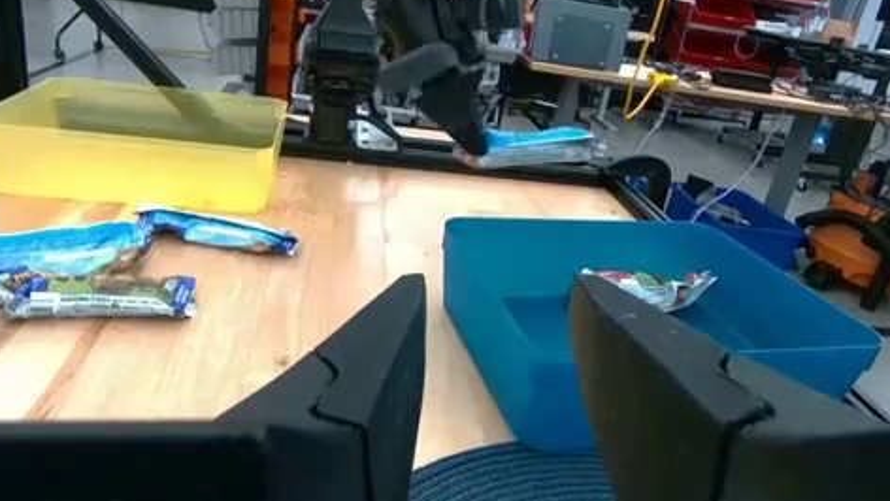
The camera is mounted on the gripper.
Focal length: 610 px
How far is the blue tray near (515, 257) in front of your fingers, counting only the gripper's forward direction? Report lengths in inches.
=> Around 14.1 in.
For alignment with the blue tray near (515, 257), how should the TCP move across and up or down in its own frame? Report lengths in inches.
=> Right 1.9 in; down 6.7 in.
